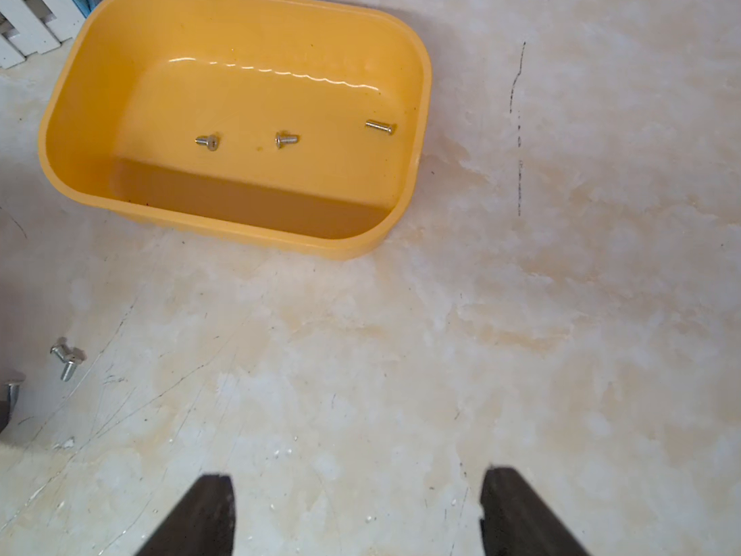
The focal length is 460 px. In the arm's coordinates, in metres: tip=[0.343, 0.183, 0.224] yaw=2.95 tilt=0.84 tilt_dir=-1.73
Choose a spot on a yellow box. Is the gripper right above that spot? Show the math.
Yellow box: pixel (192, 62)
Spot straight below the gripper: (364, 464)
Gap right in the picture ≈ -0.140 m
Gap up in the picture ≈ 0.284 m
Picture right, in the arm's axes = (cos(yaw), sin(yaw)) = (cos(2.95), sin(2.95)) = (-0.982, 0.190)
Picture up, in the arm's axes = (-sin(yaw), cos(yaw)) = (-0.190, -0.982)
Move = gap right × picture right + gap up × picture up = -0.140 × (-0.982, 0.190) + 0.284 × (-0.190, -0.982) = (0.084, -0.305) m
Target = tip + move = (0.343, 0.183) + (0.084, -0.305) = (0.427, -0.122) m
Length of the move = √(0.084² + (-0.305)²) = 0.316 m
Lined up (within 0.02 m)? 0.316 ≥ 0.02, so no
